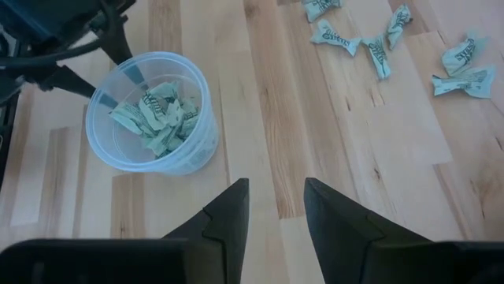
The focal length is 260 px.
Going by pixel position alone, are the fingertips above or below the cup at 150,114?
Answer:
The fingertips appear below the cup at 150,114 in the picture.
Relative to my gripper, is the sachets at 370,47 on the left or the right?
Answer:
Right, I think.
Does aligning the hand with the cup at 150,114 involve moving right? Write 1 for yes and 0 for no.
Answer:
0
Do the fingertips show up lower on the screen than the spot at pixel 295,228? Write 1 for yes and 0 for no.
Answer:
0.
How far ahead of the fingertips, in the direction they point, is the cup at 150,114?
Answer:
About 13.1 centimeters along the axis.
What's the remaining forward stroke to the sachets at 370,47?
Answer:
20.9 centimeters forward.
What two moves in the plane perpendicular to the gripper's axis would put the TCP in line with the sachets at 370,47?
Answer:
Go 12.2 centimeters right and 5.6 centimeters up.
